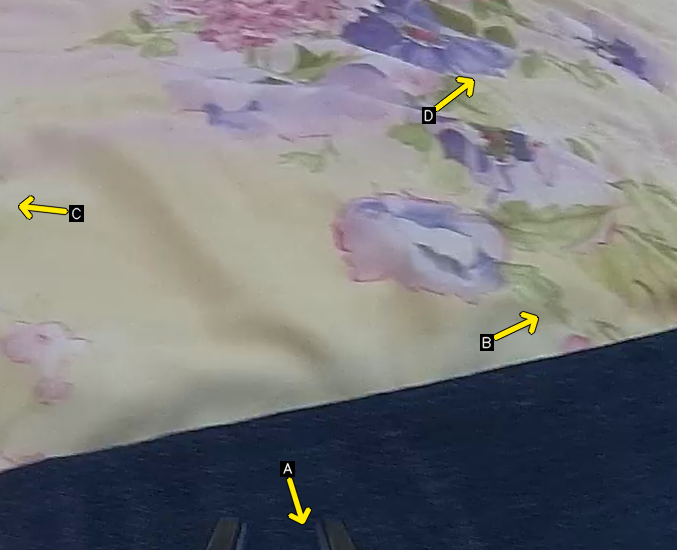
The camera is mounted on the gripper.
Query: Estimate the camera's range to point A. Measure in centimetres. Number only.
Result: 20.9
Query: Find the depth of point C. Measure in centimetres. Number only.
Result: 29.0
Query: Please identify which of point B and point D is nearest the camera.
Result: point B
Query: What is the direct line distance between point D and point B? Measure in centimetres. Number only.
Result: 19.6
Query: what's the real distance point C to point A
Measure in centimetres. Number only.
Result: 17.9
